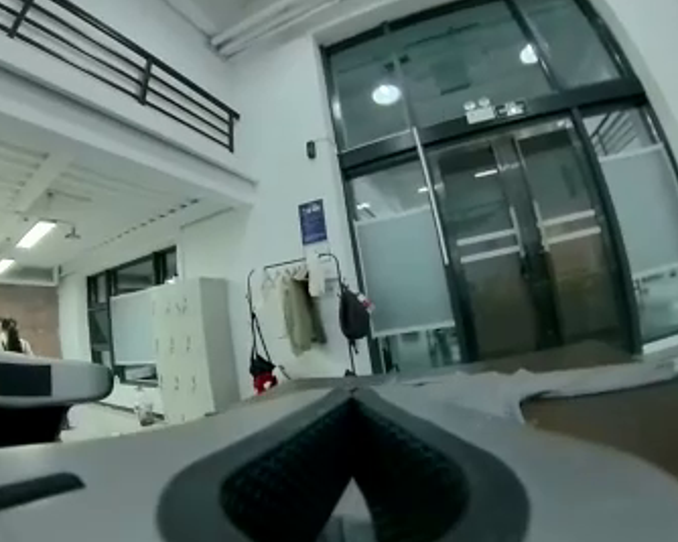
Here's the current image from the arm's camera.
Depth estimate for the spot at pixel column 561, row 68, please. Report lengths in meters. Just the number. 2.41
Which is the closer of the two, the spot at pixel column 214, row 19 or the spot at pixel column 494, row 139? spot at pixel column 494, row 139
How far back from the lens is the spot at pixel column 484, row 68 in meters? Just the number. 2.78
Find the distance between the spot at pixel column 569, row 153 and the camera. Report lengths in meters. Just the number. 2.38
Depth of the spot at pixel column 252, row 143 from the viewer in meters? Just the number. 3.51
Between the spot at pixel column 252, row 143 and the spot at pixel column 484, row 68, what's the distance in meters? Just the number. 2.87
